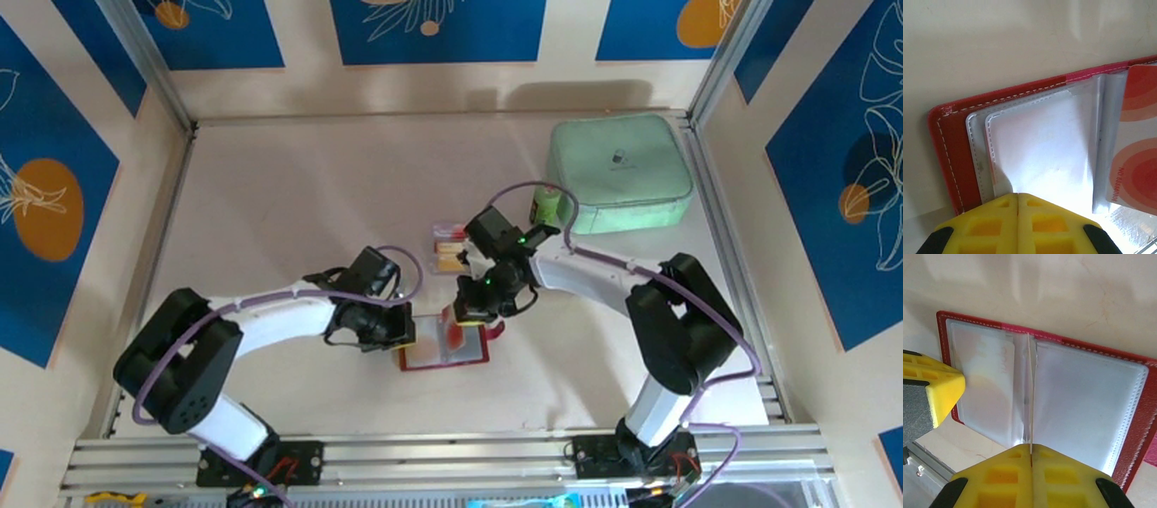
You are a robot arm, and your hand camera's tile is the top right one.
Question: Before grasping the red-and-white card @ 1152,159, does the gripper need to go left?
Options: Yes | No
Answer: No

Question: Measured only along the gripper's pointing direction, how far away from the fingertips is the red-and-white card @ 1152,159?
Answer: 14 millimetres

